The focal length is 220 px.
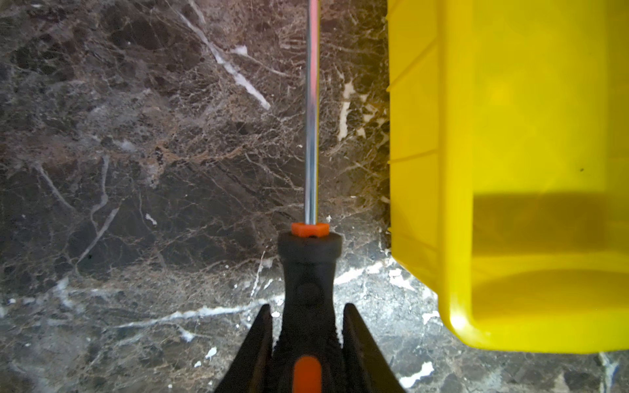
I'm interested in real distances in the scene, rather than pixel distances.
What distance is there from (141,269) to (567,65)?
1.067 feet

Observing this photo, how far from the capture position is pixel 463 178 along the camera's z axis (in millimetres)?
80

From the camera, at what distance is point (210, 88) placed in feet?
0.489

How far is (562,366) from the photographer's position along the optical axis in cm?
16.3

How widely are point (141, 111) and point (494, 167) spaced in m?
0.246

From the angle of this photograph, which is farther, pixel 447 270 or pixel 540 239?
pixel 540 239

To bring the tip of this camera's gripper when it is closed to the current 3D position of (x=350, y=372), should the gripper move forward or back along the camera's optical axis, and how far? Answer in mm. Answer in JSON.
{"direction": "back", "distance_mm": 21}

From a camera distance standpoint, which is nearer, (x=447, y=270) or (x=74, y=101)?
(x=447, y=270)

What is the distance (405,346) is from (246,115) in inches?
7.40

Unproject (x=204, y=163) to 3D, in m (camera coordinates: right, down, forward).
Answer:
(-0.071, -0.017, 0.149)

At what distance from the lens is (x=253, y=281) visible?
151mm

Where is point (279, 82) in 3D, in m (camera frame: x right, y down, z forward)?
(-0.020, -0.069, 0.151)

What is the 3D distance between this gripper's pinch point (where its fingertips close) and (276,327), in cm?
7.2

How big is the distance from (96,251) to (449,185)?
0.679 feet

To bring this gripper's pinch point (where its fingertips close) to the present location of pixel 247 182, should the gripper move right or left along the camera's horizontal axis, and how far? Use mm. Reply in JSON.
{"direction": "left", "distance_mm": 42}

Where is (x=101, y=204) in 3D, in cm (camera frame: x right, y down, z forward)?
(-13.8, 0.9, 14.6)

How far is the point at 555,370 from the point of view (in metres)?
0.163

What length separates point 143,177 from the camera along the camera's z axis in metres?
0.147

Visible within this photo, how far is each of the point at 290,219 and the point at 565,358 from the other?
22.6cm

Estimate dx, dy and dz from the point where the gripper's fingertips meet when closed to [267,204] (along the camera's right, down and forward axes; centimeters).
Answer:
(-2.8, -4.2, 5.7)

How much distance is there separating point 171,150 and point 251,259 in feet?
0.288

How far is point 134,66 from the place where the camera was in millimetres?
146

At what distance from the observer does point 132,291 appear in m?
0.147

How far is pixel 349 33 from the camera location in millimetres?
152

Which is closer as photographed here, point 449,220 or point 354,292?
point 449,220
